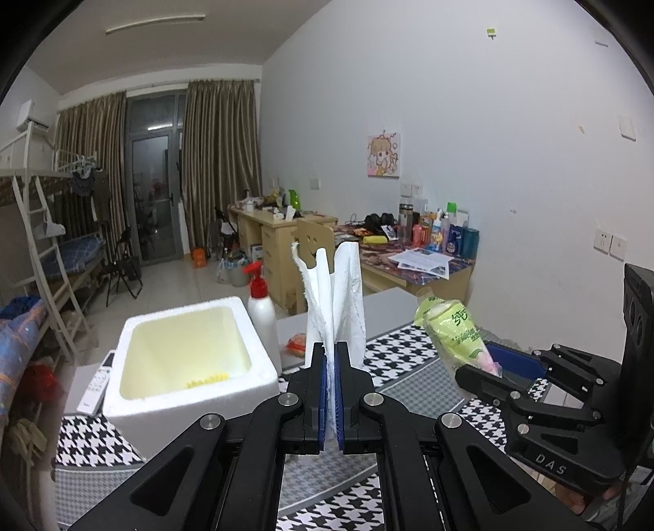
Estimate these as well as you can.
<question>Camera-to-point at (454,129) range? Roughly is fine.</question>
<answer>Roughly 40 inches from the viewpoint.</answer>
<question>Depth-wise, the white paper towel or the point at (349,131): which comes first?</question>
<answer>The white paper towel is closer.</answer>
<question>quick check: the point at (149,103) or the point at (514,269) closer to cam?</question>
<answer>Looks like the point at (514,269).</answer>
<question>Point to an open white foam box.</question>
<answer>(184,360)</answer>
